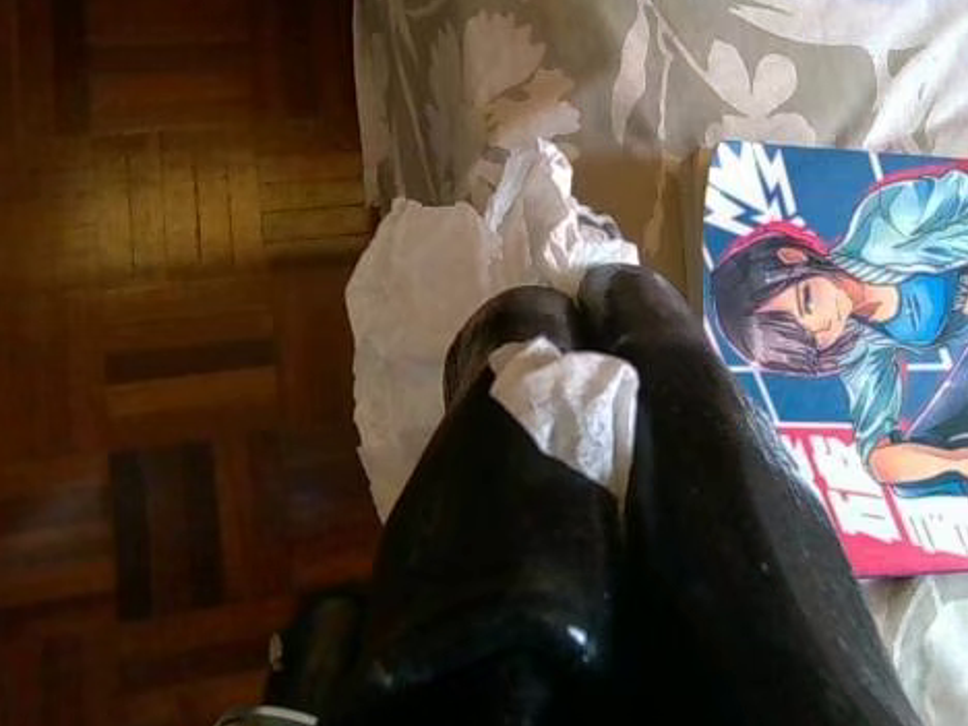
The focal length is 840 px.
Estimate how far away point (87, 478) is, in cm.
68.4
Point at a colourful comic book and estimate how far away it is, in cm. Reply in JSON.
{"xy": [964, 338], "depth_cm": 31.3}
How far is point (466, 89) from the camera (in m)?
0.343
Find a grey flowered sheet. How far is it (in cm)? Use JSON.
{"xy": [518, 17], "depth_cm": 33.0}
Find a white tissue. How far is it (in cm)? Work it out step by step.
Position in the image: (435, 263)
Endpoints: (354, 397), (572, 173)
Size in the image = √((572 - 354)² + (397 - 173)²) = 313 px
Actual size ≈ 4.7 cm
Depth = focal length × actual size / size in the image = 840 × 4.7 / 313 = 12.6 cm
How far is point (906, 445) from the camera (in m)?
0.304
